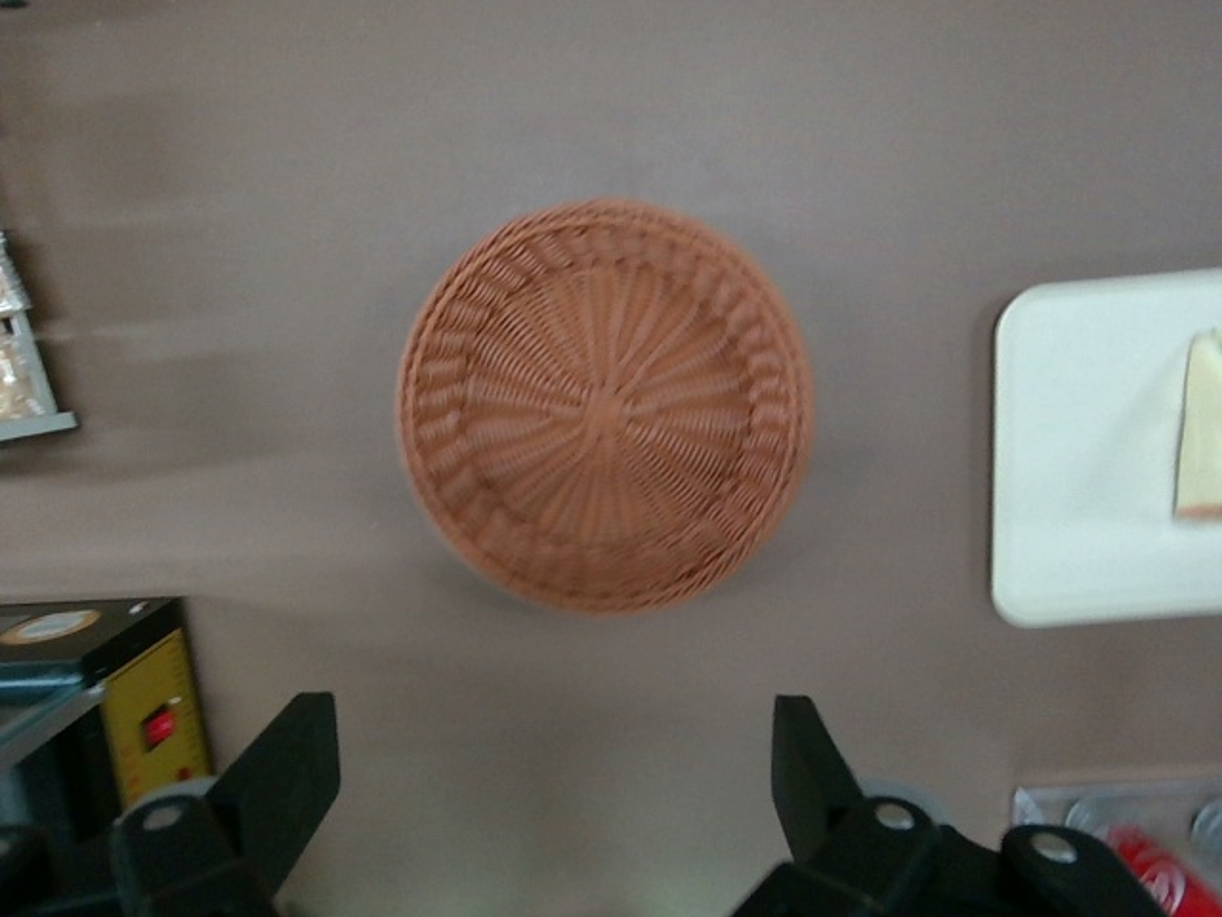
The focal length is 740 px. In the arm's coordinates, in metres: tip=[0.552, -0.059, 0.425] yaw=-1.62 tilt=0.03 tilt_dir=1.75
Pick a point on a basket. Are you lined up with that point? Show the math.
Basket: pixel (606, 405)
Going straight down, the gripper lands at: (614, 444)
Offset right in the image: about -0.005 m
Offset up in the image: about 0.029 m
Image right, in the arm's axes = (cos(yaw), sin(yaw)) = (cos(-1.62), sin(-1.62)) = (-0.049, -0.999)
Image up, in the arm's axes = (-sin(yaw), cos(yaw)) = (0.999, -0.049)
Move = offset right * image right + offset up * image up = -0.005 * (-0.049, -0.999) + 0.029 * (0.999, -0.049) = (0.029, 0.004) m
Goal = tip + move = (0.552, -0.059) + (0.029, 0.004) = (0.581, -0.055) m
Length of the move = sqrt(0.029^2 + 0.004^2) = 0.029 m
Lined up (within 0.02 m)? 0.029 >= 0.02, so no
